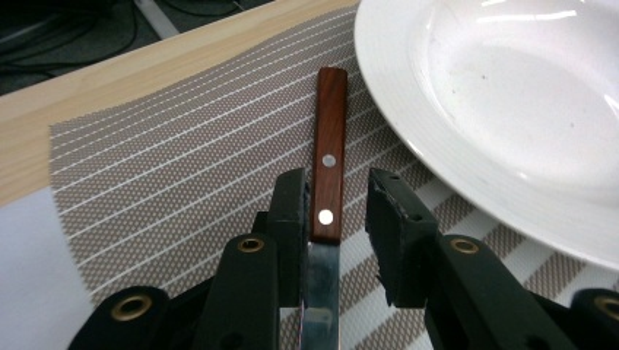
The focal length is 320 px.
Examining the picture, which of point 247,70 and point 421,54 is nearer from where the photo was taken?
point 421,54

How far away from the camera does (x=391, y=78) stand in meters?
0.14

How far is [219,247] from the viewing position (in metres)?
0.13

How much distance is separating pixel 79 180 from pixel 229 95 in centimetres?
8.1

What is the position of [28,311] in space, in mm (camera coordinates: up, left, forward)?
(-50, 104, 116)

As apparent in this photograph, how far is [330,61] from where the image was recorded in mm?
186

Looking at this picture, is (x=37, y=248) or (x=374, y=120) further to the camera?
(x=374, y=120)

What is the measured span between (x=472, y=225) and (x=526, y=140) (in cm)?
5.5

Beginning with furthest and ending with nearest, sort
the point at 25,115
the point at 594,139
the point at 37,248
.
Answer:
the point at 25,115, the point at 594,139, the point at 37,248

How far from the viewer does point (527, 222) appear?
0.10 m

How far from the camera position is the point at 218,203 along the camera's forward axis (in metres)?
0.14

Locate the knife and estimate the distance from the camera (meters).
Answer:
[327, 168], 0.132 meters

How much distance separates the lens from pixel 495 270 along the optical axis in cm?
6.2

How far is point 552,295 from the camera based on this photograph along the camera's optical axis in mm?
128

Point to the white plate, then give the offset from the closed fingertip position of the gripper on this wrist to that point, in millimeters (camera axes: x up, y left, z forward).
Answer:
(511, 110), offset (42, -97, 52)

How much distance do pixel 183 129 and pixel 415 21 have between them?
13.4 cm

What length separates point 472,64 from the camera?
7.07 inches

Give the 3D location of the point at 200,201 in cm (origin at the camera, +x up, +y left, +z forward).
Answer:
(-1.2, 4.8, 13.9)

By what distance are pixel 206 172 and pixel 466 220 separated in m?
0.12

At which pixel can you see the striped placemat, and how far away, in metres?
[181, 190], 0.141 metres
